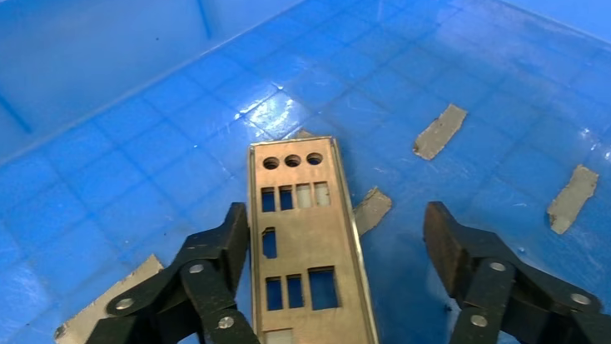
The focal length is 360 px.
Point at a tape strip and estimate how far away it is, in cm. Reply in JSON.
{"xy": [370, 209], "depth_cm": 16.7}
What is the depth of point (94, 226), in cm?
16.5
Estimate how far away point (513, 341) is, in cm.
13.5
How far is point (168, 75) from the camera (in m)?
0.22
